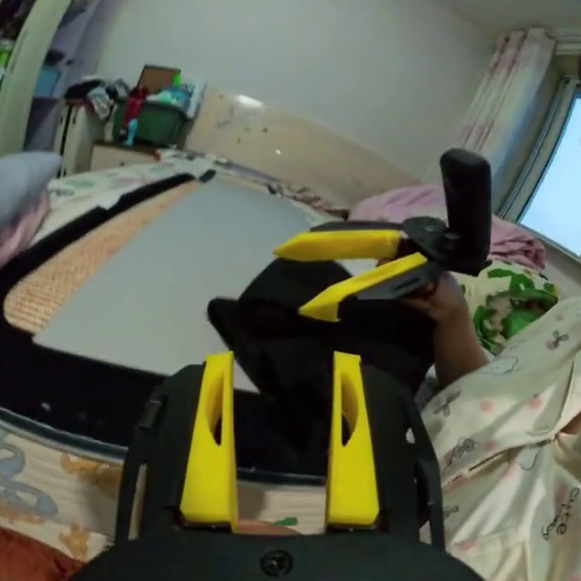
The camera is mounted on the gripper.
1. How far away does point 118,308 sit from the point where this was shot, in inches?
12.7 in
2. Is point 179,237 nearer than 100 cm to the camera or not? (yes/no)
yes
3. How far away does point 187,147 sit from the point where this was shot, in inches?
91.6 in
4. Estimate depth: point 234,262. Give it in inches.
22.6 in
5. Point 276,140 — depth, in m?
2.451 m
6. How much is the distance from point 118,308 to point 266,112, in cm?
264.0 cm
